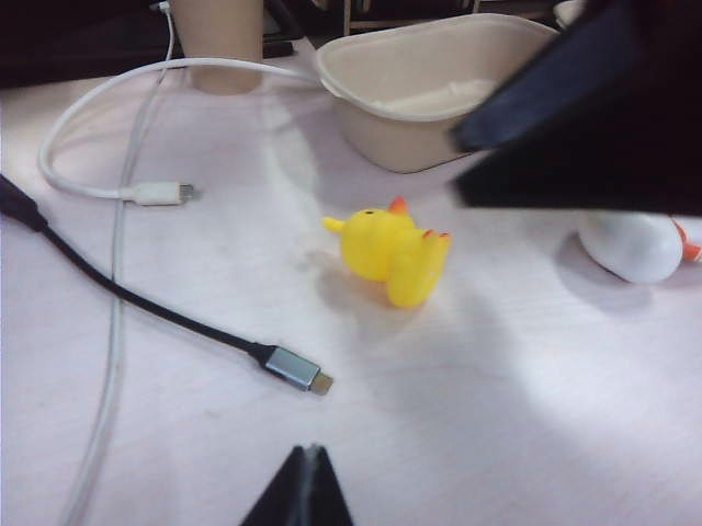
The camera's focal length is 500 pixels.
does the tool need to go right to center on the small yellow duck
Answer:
yep
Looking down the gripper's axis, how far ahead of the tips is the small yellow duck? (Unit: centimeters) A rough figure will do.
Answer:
13 cm
